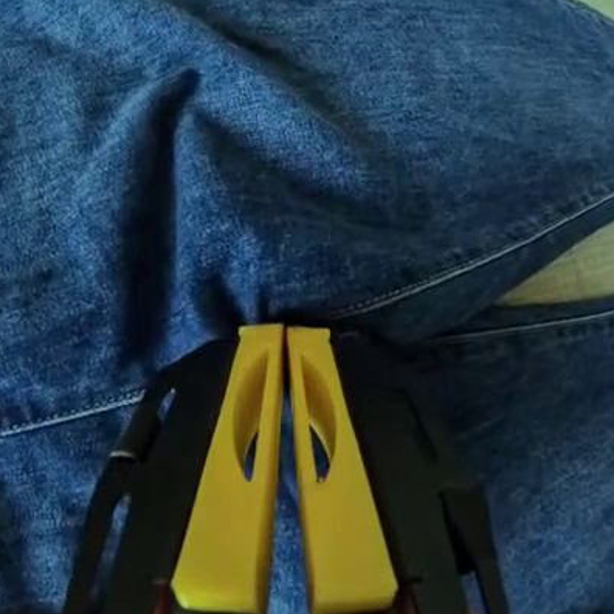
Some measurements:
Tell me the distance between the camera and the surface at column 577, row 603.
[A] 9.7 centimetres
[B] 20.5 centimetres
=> [B]
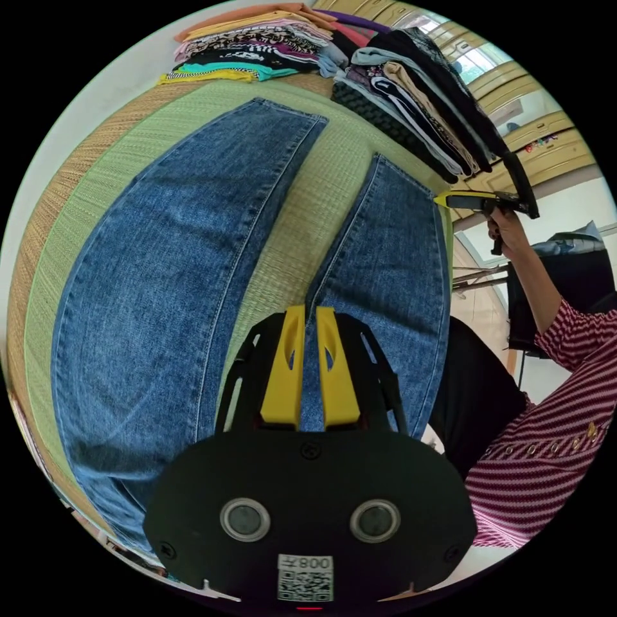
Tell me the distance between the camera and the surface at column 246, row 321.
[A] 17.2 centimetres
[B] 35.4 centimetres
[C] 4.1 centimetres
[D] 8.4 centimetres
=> [A]
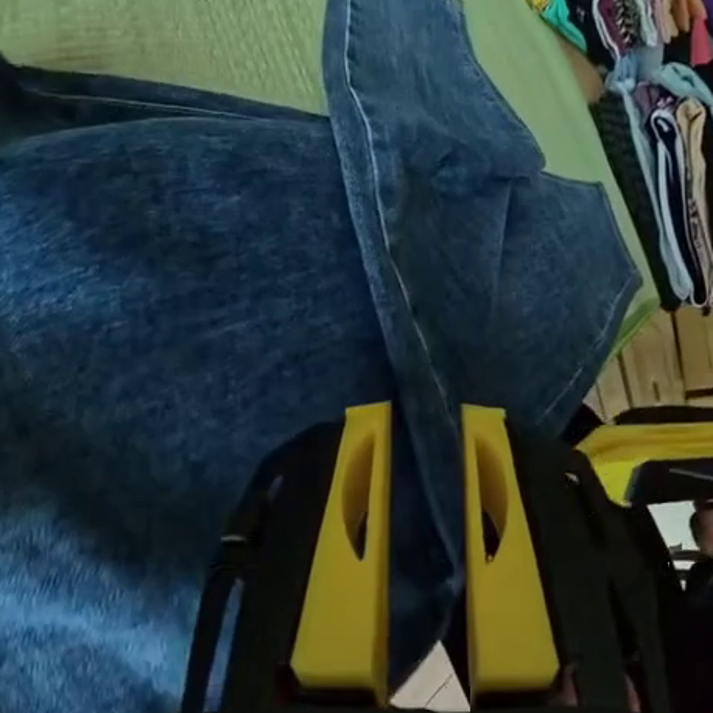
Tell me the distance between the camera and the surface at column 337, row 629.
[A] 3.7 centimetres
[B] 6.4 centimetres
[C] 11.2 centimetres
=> [B]
